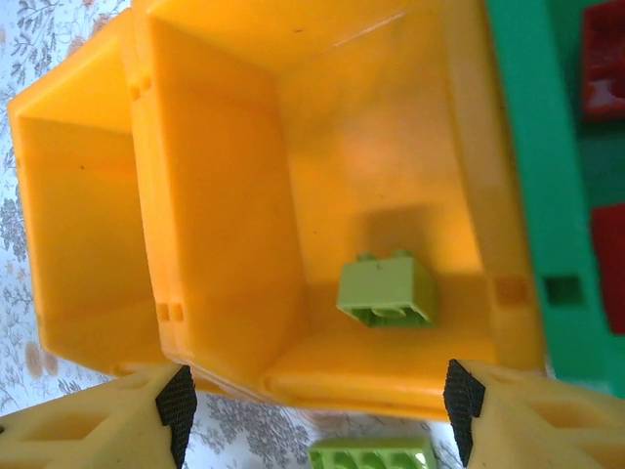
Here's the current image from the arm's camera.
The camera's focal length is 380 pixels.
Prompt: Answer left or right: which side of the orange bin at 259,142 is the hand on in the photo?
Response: right

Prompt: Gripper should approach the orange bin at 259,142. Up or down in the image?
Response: up

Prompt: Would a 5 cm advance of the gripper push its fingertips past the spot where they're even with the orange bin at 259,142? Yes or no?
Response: No.

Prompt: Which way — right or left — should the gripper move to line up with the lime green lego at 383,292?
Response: right

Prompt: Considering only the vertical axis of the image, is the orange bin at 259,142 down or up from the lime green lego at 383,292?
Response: up

